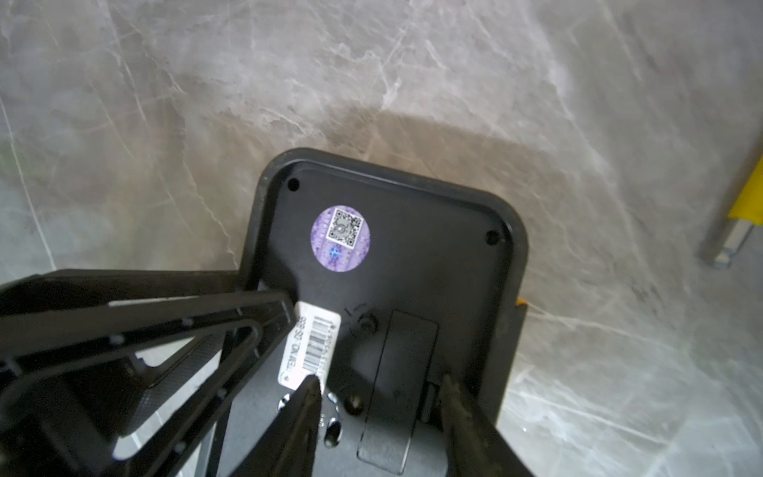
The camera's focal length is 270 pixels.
need width of the round purple sticker It's about 23 mm across.
Distance of the round purple sticker from the lens? I'd say 101 mm.
